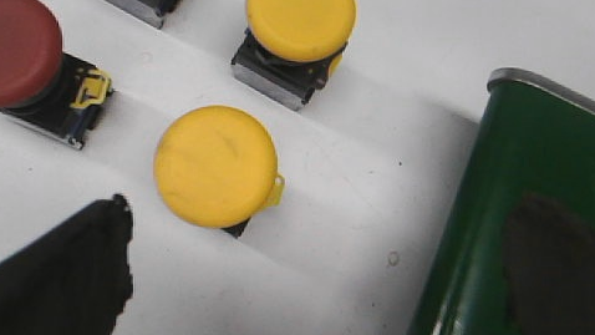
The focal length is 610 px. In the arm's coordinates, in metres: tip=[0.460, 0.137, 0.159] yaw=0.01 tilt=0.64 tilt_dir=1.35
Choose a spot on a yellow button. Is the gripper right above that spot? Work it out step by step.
Yellow button: pixel (301, 3)
Going straight down, the gripper lands at: (250, 268)
Gap right in the picture ≈ 0.006 m
Gap up in the picture ≈ 0.088 m
Picture right, in the arm's axes = (cos(yaw), sin(yaw)) = (cos(0.01), sin(0.01)) = (1.000, 0.010)
Picture up, in the arm's axes = (-sin(yaw), cos(yaw)) = (-0.010, 1.000)
Move = gap right × picture right + gap up × picture up = 0.006 × (1.000, 0.010) + 0.088 × (-0.010, 1.000) = (0.005, 0.088) m
Goal = tip + move = (0.460, 0.137) + (0.005, 0.088) = (0.465, 0.225) m
Length of the move = √(0.005² + 0.088²) = 0.088 m
Lined up (within 0.02 m)? 0.088 ≥ 0.02, so no
